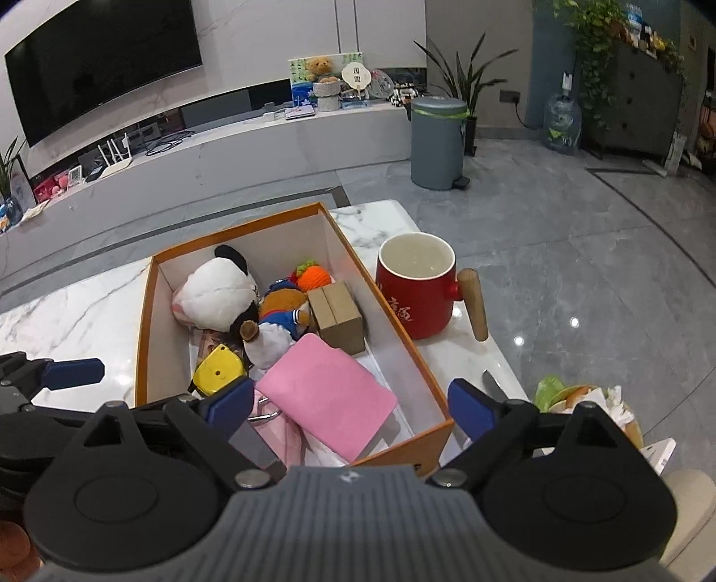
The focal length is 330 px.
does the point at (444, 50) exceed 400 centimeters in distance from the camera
Nope.
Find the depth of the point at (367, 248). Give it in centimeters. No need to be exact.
49 centimeters.
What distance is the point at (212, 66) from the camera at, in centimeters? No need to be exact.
128 centimeters.
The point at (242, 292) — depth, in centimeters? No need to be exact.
34 centimeters.
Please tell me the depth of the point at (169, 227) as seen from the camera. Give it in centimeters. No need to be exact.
141 centimeters.
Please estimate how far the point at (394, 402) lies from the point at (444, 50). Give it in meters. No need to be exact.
1.96 meters.
